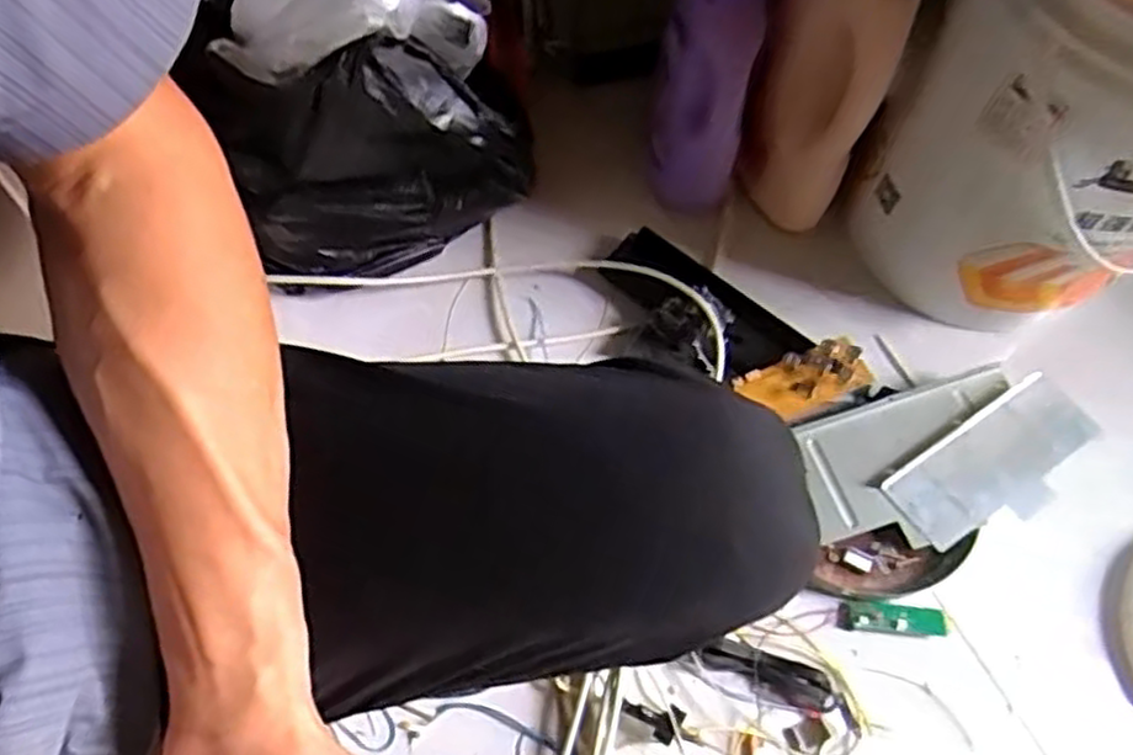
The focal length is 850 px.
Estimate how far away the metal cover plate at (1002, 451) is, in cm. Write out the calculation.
Edges: (913, 544), (1087, 415)
Real size ≈ 19.6 cm
Apparent size = √((1087 - 913)² + (544 - 415)²) = 217 px
Distance = focal length · real size / apparent size = 850 · 19.6 / 217 = 76.8 cm
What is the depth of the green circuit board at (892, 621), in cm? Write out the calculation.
Edges: (836, 613), (947, 624)
Real size ≈ 9.6 cm
Apparent size = √((947 - 836)² + (624 - 613)²) = 112 px
Distance = focal length · real size / apparent size = 850 · 9.6 / 112 = 72.9 cm
